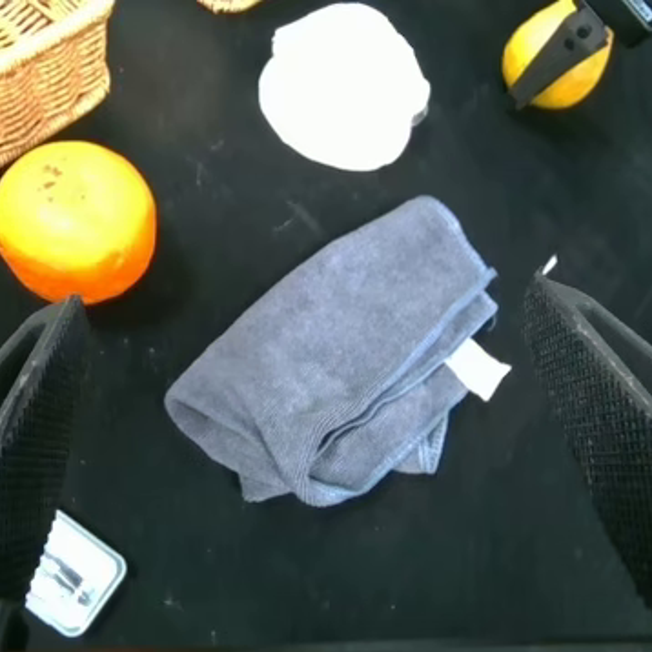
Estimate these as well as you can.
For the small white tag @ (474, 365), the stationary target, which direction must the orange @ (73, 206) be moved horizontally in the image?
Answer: right
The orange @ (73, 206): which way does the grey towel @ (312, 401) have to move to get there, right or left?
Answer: left
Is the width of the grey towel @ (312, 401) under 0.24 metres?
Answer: yes
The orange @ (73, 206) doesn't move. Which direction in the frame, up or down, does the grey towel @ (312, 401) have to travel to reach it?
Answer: up
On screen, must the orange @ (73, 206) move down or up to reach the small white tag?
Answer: down
